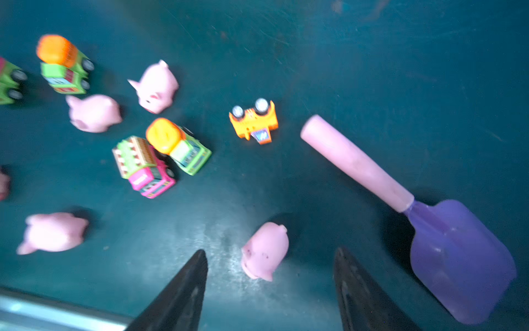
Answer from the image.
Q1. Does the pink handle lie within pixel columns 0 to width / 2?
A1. No.

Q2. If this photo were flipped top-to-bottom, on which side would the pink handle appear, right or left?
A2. Right.

